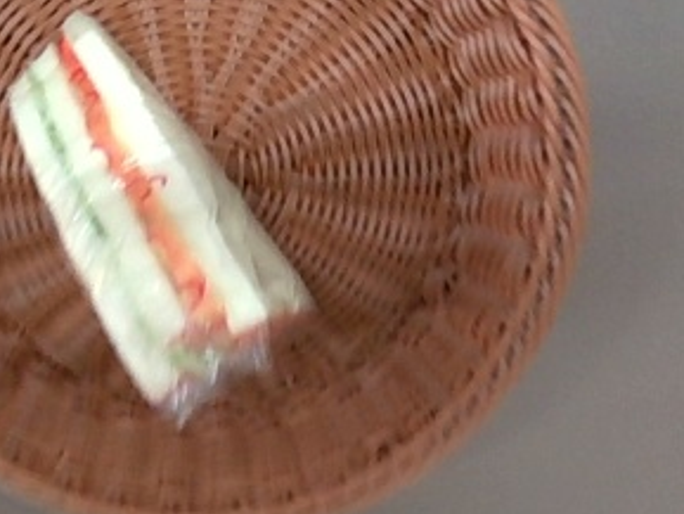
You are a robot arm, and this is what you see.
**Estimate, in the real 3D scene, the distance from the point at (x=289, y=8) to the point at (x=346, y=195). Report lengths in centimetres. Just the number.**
7.9

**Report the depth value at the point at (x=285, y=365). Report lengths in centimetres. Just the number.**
40.4

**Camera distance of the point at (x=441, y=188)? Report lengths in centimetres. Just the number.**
38.6

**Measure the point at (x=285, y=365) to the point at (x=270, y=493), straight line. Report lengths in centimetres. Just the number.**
5.6

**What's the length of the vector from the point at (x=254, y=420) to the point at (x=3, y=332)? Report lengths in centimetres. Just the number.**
11.6

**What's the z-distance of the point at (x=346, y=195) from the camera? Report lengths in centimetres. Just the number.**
38.4

